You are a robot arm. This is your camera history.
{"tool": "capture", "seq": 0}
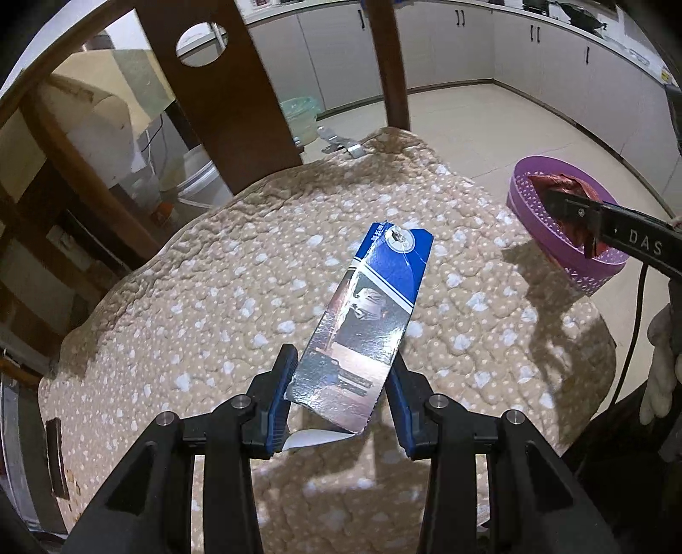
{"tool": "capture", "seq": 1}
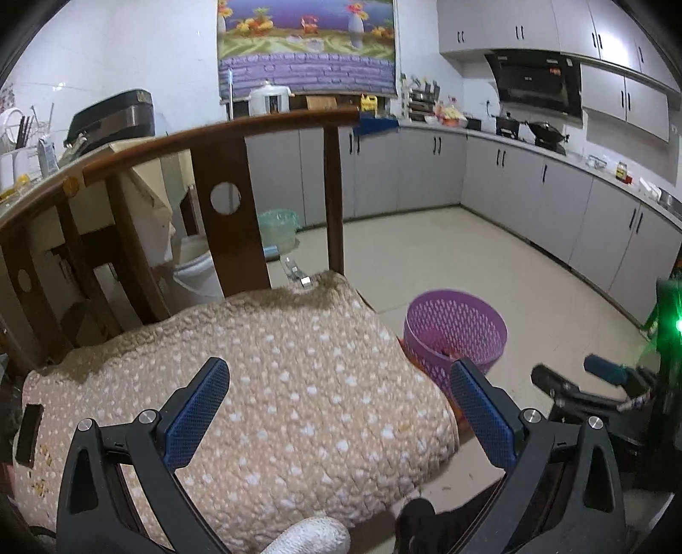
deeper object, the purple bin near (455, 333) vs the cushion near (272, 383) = the purple bin
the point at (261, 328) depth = 17.4 inches
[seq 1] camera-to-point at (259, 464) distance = 9.4 inches
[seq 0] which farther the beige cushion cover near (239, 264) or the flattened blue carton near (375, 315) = the beige cushion cover
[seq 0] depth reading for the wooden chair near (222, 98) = 7.5 inches
